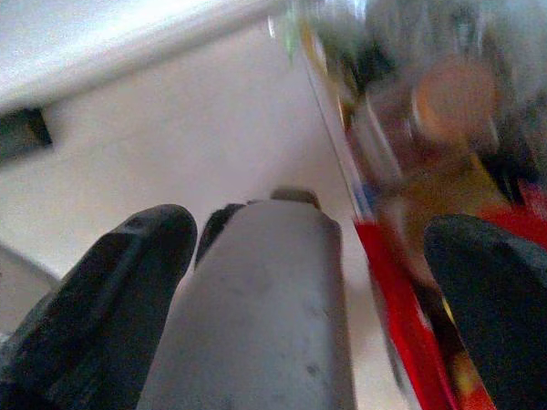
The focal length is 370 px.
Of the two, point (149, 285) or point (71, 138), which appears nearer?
point (149, 285)

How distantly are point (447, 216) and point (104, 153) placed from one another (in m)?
0.601

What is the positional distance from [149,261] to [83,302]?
1.6 centimetres

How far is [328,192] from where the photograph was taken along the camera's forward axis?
54.2 cm

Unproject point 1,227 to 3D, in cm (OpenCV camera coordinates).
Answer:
(-46.3, 3.8, 63.3)

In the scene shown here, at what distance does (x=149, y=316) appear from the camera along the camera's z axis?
0.078 metres

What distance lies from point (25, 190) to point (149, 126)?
24.6 centimetres

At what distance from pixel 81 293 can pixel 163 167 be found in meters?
0.546

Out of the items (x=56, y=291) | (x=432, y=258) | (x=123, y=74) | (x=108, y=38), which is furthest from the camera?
(x=123, y=74)

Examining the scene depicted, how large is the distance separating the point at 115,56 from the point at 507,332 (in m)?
0.559

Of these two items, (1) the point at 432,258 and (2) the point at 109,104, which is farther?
(2) the point at 109,104

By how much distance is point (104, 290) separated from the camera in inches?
2.46

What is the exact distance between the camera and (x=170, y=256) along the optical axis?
3.54 inches

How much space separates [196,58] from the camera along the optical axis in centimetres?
56.3

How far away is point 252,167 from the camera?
1.847ft

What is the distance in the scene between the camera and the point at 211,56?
0.559 meters

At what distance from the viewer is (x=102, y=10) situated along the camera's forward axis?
18.34 inches

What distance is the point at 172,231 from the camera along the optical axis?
3.56 inches

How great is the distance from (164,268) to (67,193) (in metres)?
0.614

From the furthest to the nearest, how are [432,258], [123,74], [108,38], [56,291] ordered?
[123,74], [108,38], [432,258], [56,291]

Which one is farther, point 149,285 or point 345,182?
point 345,182

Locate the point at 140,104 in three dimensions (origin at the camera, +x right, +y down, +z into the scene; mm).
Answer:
(-209, -159, 583)

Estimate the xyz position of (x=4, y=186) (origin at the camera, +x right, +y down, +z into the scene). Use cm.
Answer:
(-45.8, -3.2, 63.1)
